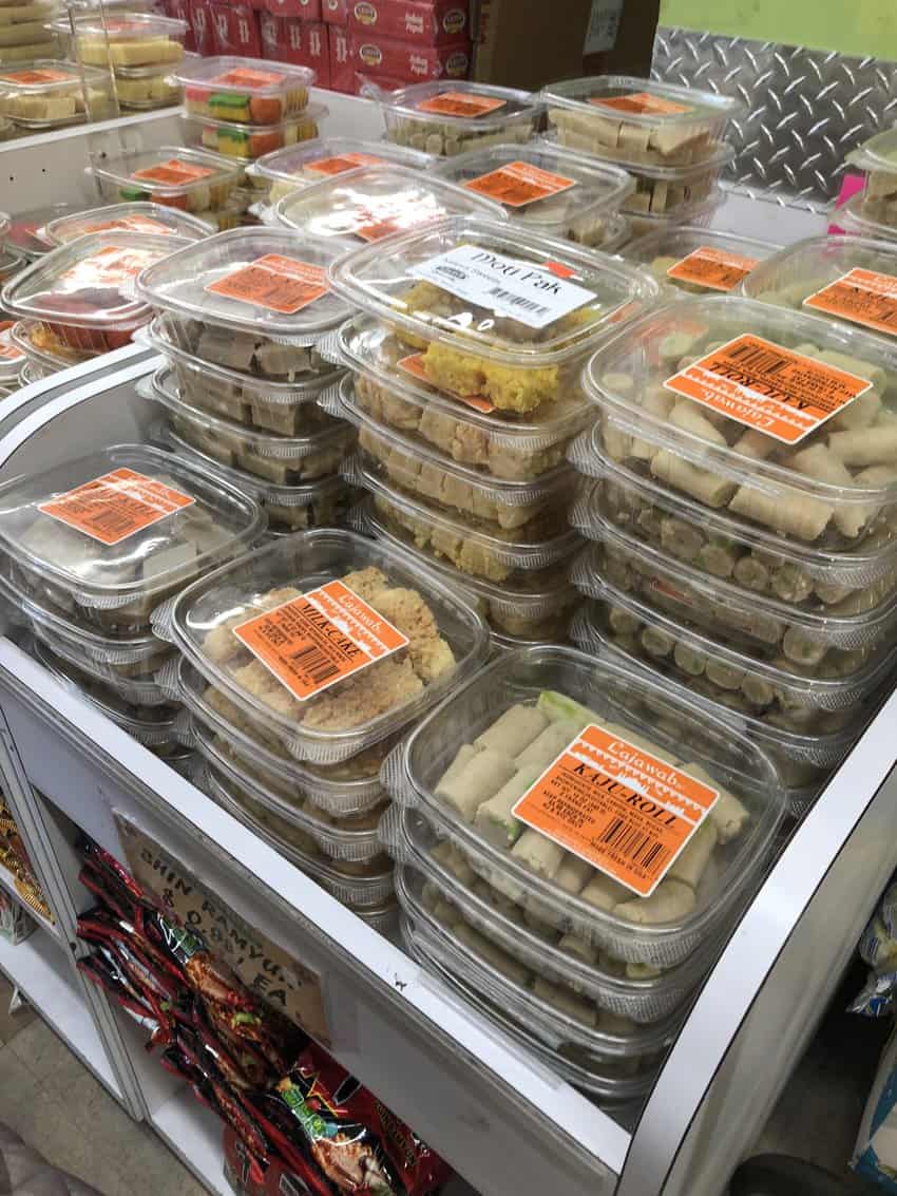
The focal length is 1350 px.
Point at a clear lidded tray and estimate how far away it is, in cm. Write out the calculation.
Pixel: (618, 739)
Endpoints: (421, 721), (759, 875)
Apparent size = sqrt((759 - 421)^2 + (875 - 721)^2) = 371 px
Real size ≈ 16.5 cm
Depth = focal length * real size / apparent size = 1350 * 16.5 / 371 = 60.0 cm
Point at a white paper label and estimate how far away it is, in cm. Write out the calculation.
Pixel: (504, 286)
Endpoints: (412, 267), (593, 300)
Apparent size = sqrt((593 - 412)^2 + (300 - 267)^2) = 184 px
Real size ≈ 9.6 cm
Depth = focal length * real size / apparent size = 1350 * 9.6 / 184 = 70.4 cm
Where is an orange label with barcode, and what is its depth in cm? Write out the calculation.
Pixel: (769, 387)
Endpoints: (669, 378), (864, 393)
Apparent size = sqrt((864 - 669)^2 + (393 - 378)^2) = 196 px
Real size ≈ 8.9 cm
Depth = focal length * real size / apparent size = 1350 * 8.9 / 196 = 61.3 cm
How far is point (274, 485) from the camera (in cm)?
79.5
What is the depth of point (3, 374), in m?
1.009
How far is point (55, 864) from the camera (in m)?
0.945
